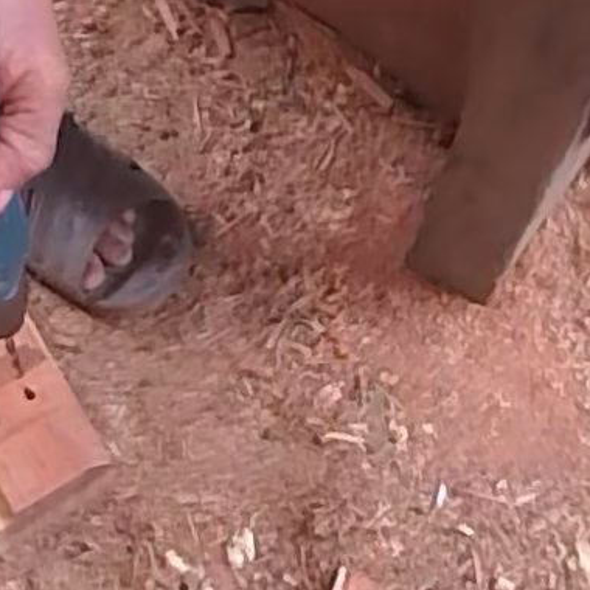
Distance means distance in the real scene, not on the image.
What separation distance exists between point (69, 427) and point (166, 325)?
4.70 inches

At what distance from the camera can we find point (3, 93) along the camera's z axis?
35.5 cm

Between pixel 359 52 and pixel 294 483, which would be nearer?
pixel 294 483

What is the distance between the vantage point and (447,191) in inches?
23.65

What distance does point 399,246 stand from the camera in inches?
26.94

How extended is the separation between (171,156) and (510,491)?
0.358m

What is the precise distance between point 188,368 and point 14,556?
6.38 inches

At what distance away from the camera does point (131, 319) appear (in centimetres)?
66.3

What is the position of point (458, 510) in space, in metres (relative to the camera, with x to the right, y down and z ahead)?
(0.100, 0.131, 0.592)

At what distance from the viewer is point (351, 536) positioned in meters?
0.570

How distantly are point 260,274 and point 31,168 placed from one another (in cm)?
32.3

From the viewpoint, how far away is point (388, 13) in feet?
2.395

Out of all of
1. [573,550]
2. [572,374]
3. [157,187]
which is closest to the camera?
[573,550]

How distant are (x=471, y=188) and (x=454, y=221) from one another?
3.1 centimetres

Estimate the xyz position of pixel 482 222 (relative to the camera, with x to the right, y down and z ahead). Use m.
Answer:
(0.115, -0.045, 0.580)

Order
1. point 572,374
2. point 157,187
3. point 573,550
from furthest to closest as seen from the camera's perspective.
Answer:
point 157,187, point 572,374, point 573,550

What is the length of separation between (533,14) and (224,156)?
1.024 ft

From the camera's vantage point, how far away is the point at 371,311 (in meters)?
0.659

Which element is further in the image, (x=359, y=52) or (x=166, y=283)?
(x=359, y=52)

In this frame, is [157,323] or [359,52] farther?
[359,52]

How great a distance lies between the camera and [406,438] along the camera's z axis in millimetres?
612

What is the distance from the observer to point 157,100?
0.762m

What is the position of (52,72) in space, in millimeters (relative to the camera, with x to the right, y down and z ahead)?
(-95, -87, 355)
